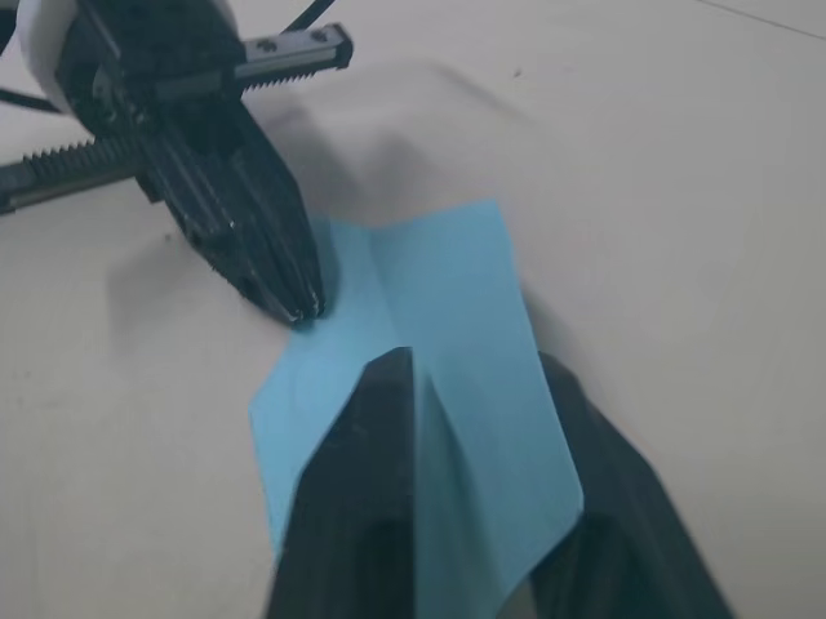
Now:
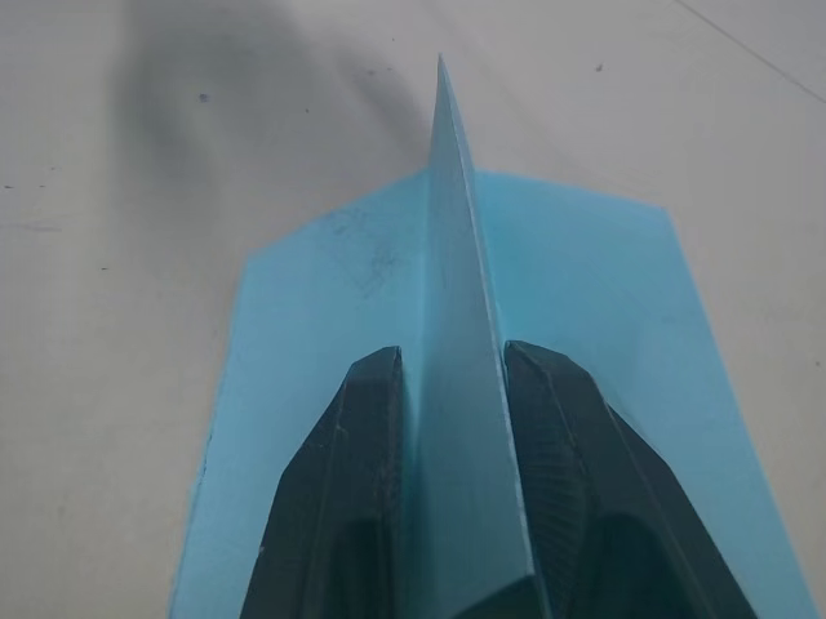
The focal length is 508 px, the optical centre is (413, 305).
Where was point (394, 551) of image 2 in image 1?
on the gripper
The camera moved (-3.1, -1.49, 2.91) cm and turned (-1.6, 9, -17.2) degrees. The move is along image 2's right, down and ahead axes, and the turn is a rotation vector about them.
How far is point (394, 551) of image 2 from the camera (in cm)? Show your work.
Match in image 1: it moves with the camera, so can't triangulate
Estimated depth ~ 6.0 cm
